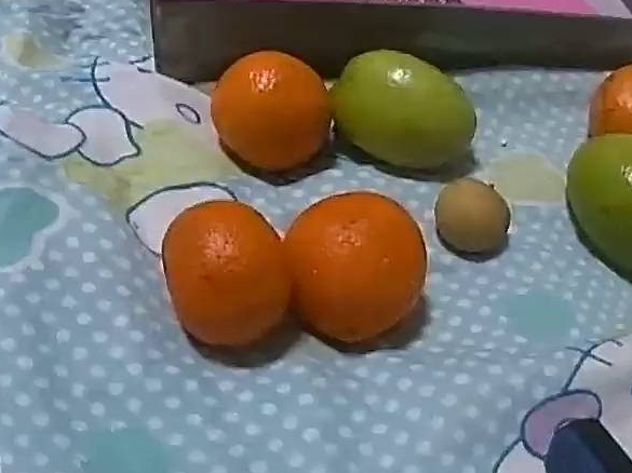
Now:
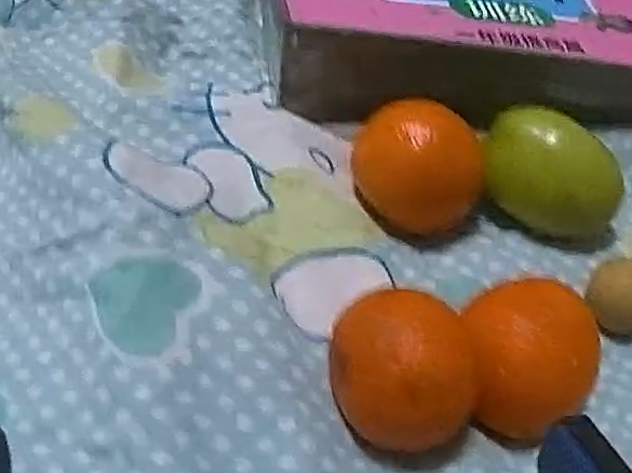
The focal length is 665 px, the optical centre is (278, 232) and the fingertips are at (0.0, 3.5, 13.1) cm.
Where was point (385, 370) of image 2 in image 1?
[191, 266]
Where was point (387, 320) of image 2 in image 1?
[199, 225]
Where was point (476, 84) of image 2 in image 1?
[350, 41]
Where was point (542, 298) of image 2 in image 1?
[361, 209]
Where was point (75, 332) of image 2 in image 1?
out of view
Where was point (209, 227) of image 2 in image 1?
[73, 167]
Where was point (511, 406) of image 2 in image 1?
[330, 307]
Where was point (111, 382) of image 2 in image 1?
out of view
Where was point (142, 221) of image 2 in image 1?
[11, 161]
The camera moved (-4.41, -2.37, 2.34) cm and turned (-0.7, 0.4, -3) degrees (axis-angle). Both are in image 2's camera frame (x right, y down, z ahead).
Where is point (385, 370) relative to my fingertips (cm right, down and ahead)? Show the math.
Match in image 1: (191, 266)
Lens distortion: small
Without the rotation = (191, 266) rotated by (0.7, -0.4, 3) degrees = (185, 253)
Disparity in x = 185 - 385 = -200 px
Pixels from centre = 185 - 278 = -93 px
Depth = (focal length * move right - pixels from centre * move ahead) / disparity = (665 * (-4.41) - (-93) * 2.34) / (-200) = (-2932.65 - (-217.62)) / (-200) = -2715.03 / (-200) = 13.6 cm
Right of the camera = (x - centre x) * depth / focal length = (385 - 278) * 13.6 / 665 = 2.2 cm
Down from the camera = (y - centre y) * depth / focal length = (370 - 232) * 13.6 / 665 = 2.8 cm
From the fingertips = (right, down, depth) - fingertips = (2.2, 2.8, 13.6) - (0.0, 3.5, 13.1) = (2.2, -0.7, 0.5) cm
Between the fingers? maybe
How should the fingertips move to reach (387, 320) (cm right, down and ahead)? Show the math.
Match in image 1: (199, 225)
Lens distortion: small
Without the rotation = (199, 225) rotated by (0.7, -0.4, 3) degrees = (195, 213)
Disparity in x = 195 - 387 = -192 px
Pixels from centre = 195 - 278 = -83 px
Depth = (focal length * move right - pixels from centre * move ahead) / disparity = (665 * (-4.41) - (-83) * 2.34) / (-192) = (-2932.65 - (-194.22)) / (-192) = -2738.43 / (-192) = 14.3 cm
Right of the camera = (x - centre x) * depth / focal length = (387 - 278) * 14.3 / 665 = 2.3 cm
Down from the camera = (y - centre y) * depth / focal length = (320 - 232) * 14.3 / 665 = 1.9 cm
From the fingertips = (right, down, depth) - fingertips = (2.3, 1.9, 14.3) - (0.0, 3.5, 13.1) = (2.3, -1.6, 1.2) cm
Between the fingers? no
